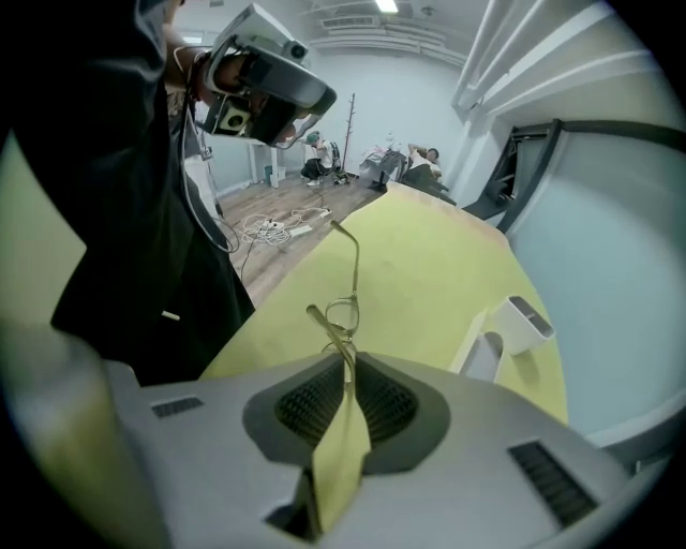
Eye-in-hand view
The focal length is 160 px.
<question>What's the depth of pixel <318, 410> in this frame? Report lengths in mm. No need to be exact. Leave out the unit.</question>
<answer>69</answer>
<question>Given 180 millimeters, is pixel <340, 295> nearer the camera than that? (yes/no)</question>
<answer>No.</answer>
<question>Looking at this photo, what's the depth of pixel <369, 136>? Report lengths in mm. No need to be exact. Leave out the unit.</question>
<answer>2493</answer>
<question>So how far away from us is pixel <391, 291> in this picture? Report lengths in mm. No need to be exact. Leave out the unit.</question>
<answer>297</answer>
